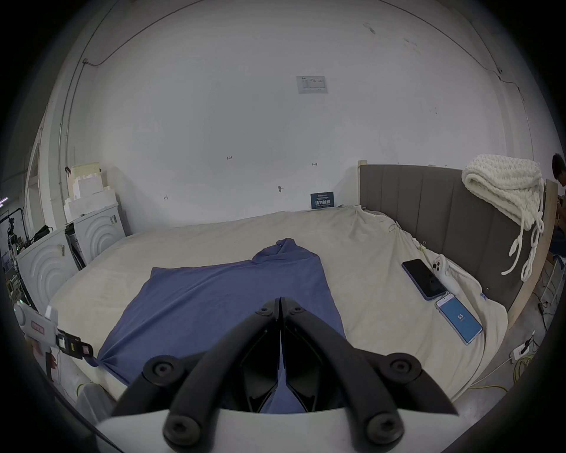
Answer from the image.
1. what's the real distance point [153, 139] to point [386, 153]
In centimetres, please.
195.4 cm.
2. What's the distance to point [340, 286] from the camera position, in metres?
0.417 m.
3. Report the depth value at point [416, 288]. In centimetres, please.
33.8 cm.
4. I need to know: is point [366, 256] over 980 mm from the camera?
No.
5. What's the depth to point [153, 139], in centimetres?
102.7 cm.
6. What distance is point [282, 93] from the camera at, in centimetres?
96.4 cm.
